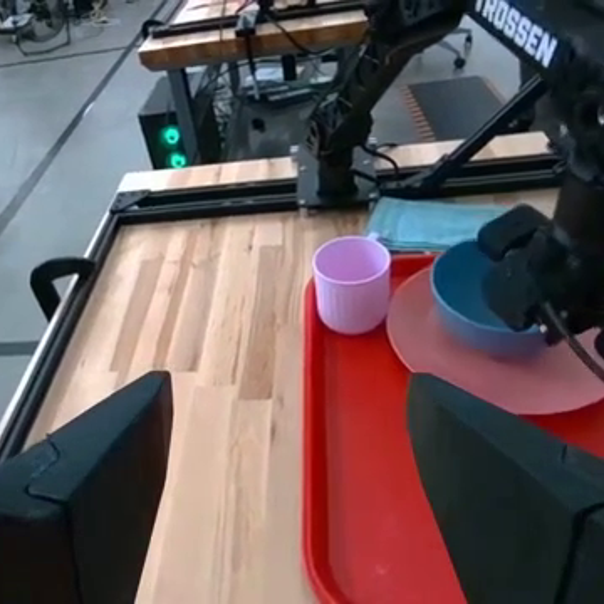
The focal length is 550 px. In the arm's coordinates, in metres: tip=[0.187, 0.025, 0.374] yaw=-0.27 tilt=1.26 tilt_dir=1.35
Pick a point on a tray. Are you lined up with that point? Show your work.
Tray: pixel (376, 562)
Where the gripper would land if lowered vertically: below the picture
Offset right in the picture: about 0.034 m
Offset up in the picture: about 0.154 m
Picture right, in the arm's axes = (cos(yaw), sin(yaw)) = (cos(-0.27), sin(-0.27)) = (0.964, -0.267)
Picture up, in the arm's axes = (-sin(yaw), cos(yaw)) = (0.267, 0.964)
Move = offset right * picture right + offset up * picture up = 0.034 * (0.964, -0.267) + 0.154 * (0.267, 0.964) = (0.074, 0.139) m
Target = tip + move = (0.187, 0.025) + (0.074, 0.139) = (0.261, 0.164) m
Distance to move = sqrt(0.074^2 + 0.139^2) = 0.157 m
Lined up (within 0.02 m)? 0.157 >= 0.02, so no
